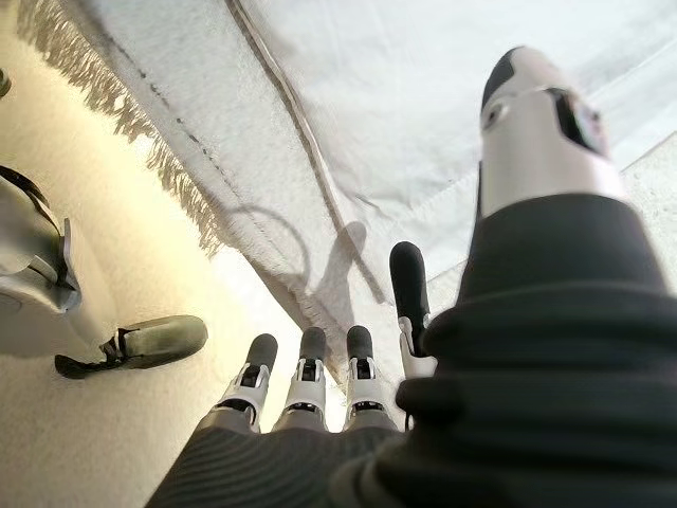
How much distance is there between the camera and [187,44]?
25.5cm

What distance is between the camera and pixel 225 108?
25.8cm

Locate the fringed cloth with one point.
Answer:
[318, 255]

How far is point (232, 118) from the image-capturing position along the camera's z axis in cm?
25.8

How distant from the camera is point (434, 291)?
218 mm
